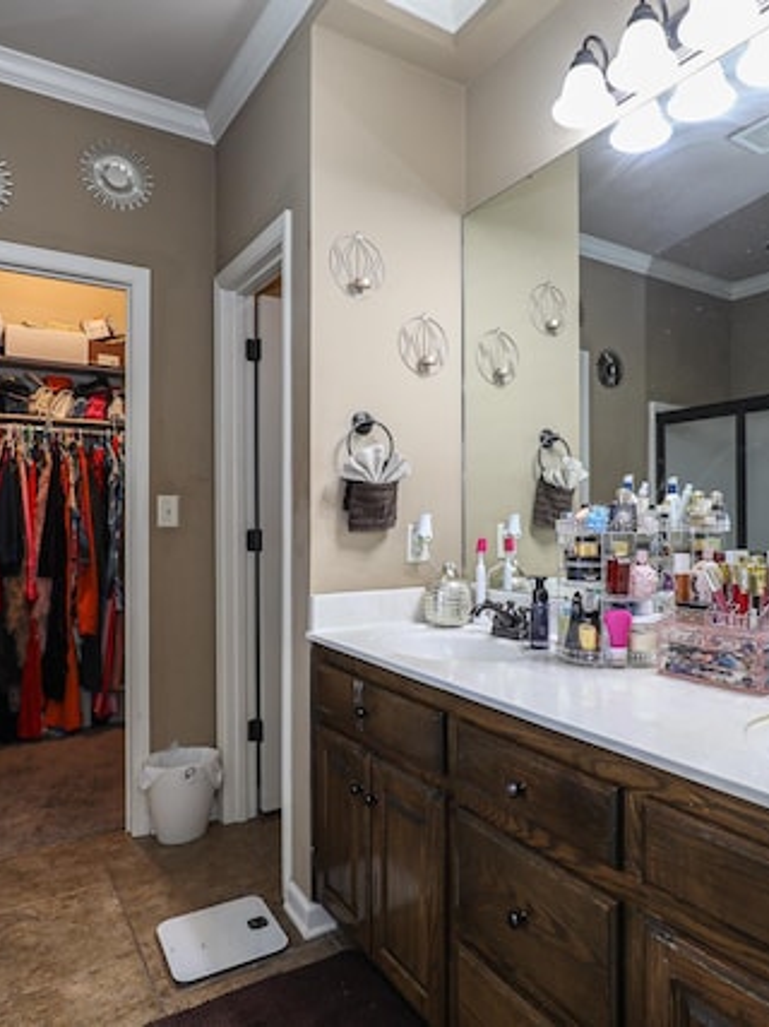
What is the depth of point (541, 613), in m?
1.787
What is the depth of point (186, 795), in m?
2.553
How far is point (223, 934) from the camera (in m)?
1.983
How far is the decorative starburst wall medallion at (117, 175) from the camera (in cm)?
261.1
